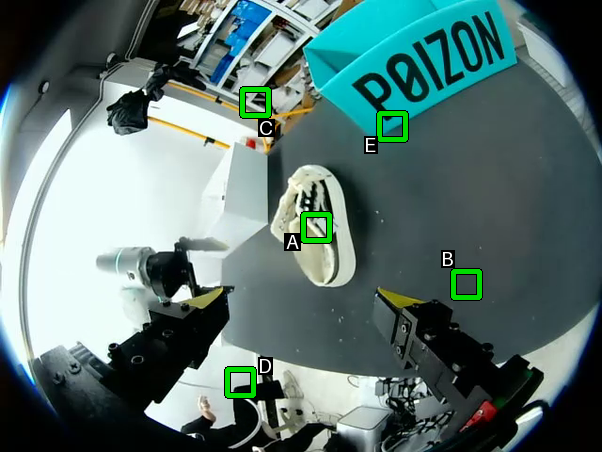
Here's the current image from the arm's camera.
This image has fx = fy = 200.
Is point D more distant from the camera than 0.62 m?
Yes.
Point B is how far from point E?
0.287 m.
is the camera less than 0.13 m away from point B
No.
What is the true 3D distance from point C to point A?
2.573 m.
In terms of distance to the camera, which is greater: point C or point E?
Point C.
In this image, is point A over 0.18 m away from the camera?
Yes.
